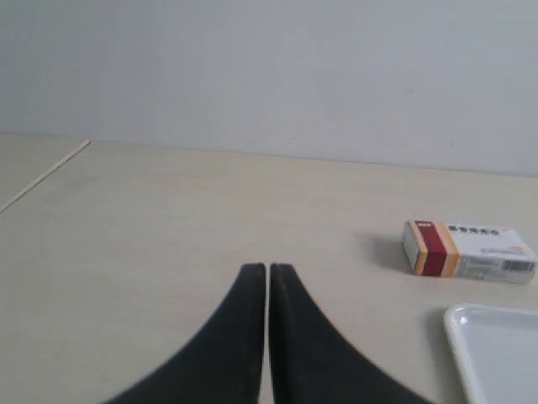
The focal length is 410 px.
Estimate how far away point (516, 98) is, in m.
0.61
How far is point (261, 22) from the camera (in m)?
0.60
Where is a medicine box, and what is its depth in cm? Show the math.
Pixel: (468, 249)
Opposite edges: (467, 278), (471, 226)
Span in the image = √((471 - 467)² + (278 - 226)²) = 52 px
Physical span ≈ 6.1 cm
Distance from the camera = focal length × physical span / span in the image = 410 × 6.1 / 52 = 48.1 cm
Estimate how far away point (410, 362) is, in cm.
34.8
